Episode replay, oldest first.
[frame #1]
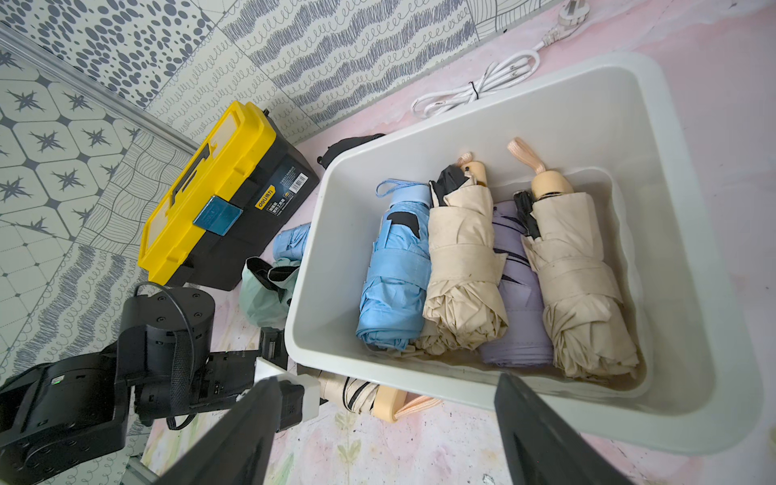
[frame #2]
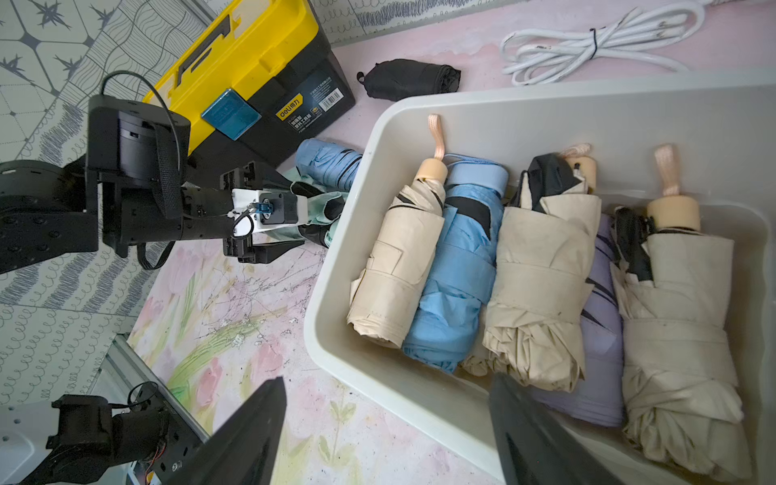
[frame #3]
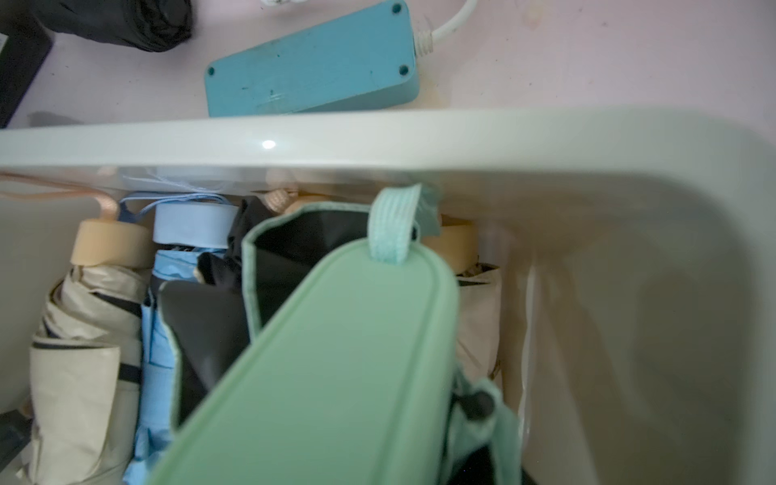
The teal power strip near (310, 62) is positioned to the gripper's left.
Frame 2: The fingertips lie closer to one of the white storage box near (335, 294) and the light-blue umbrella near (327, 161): the white storage box.
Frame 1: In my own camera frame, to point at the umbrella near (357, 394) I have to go down.
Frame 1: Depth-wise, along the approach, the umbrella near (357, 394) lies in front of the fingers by 0.14 meters.
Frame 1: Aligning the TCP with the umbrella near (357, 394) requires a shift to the left.
